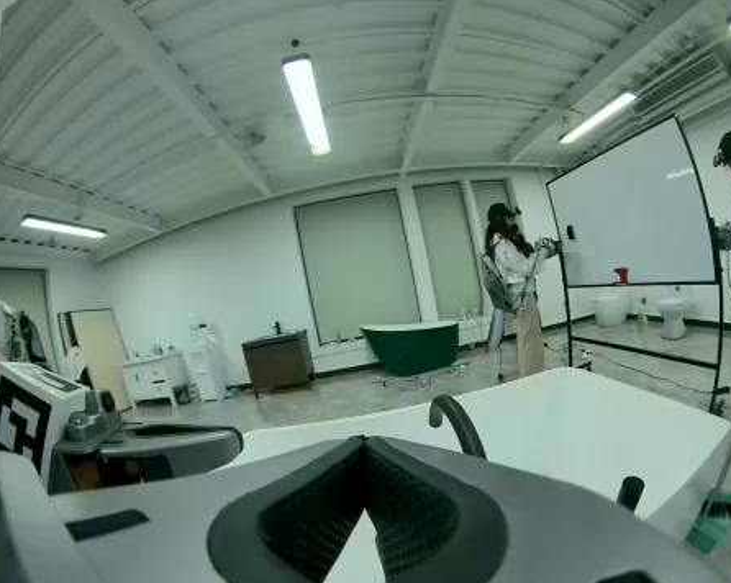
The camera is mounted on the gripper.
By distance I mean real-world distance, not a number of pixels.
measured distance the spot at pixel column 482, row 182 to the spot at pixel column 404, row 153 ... 170 centimeters
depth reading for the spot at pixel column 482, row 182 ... 424 centimeters
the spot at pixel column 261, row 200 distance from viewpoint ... 410 centimeters
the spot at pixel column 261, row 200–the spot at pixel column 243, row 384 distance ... 337 centimeters
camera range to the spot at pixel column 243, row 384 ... 413 centimeters
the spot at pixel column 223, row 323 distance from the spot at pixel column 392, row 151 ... 415 centimeters
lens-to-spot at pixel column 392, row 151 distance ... 376 centimeters
